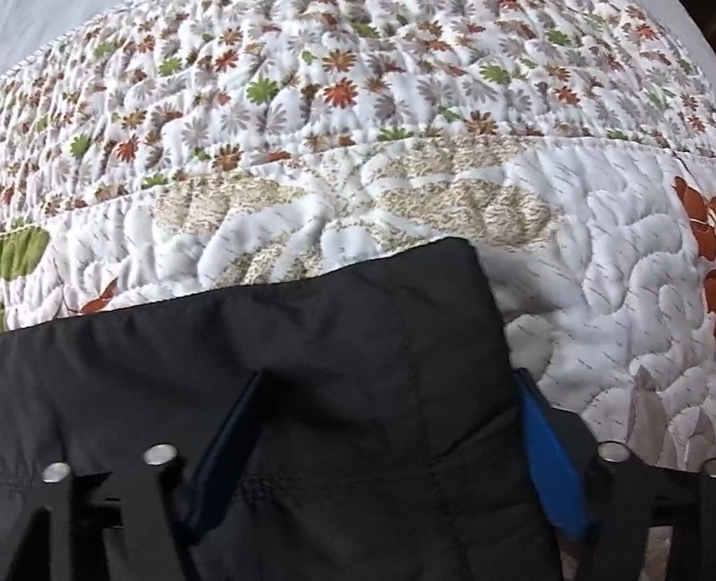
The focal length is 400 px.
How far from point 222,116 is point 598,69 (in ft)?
1.23

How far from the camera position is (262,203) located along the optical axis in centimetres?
28.3

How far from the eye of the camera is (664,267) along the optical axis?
0.830 feet

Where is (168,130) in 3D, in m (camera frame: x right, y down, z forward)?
(-0.174, -0.141, 0.308)

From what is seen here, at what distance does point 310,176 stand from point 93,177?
0.728ft

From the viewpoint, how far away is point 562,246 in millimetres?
259

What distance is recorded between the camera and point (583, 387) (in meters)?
0.24

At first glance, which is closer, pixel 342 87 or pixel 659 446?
pixel 659 446

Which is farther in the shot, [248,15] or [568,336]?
[248,15]

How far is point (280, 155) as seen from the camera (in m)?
0.29

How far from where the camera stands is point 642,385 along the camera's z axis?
237mm

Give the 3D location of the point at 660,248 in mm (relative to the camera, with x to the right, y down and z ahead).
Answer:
(250, -31, 256)

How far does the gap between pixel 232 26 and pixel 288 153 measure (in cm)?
18.5

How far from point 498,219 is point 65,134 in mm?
442

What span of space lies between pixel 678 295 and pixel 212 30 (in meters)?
0.51

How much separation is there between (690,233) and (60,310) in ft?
1.83

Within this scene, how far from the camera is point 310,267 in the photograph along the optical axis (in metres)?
0.27

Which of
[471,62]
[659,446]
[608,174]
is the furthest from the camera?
[471,62]

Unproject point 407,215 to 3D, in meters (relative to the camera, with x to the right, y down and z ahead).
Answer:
(0.034, -0.052, 0.271)

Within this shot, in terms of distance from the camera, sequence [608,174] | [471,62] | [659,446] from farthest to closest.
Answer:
[471,62] > [608,174] > [659,446]

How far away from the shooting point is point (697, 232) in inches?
10.21

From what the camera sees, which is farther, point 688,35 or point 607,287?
point 688,35

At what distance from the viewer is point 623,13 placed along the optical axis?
32.5 cm
